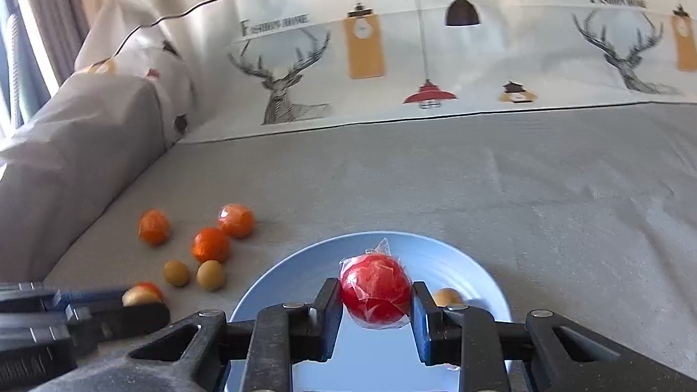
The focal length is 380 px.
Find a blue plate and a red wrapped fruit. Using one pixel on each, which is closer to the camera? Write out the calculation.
Blue plate: at (298, 271), depth ~ 30.2 cm
Red wrapped fruit: at (375, 290), depth ~ 13.4 cm
Comparison: 13.4 < 30.2
Closer: red wrapped fruit
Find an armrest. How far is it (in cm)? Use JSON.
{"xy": [65, 163], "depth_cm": 35.9}
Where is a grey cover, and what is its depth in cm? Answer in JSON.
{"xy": [584, 214], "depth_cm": 32.6}
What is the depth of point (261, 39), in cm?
61.5
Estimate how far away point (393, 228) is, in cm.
35.9
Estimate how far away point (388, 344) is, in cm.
25.4
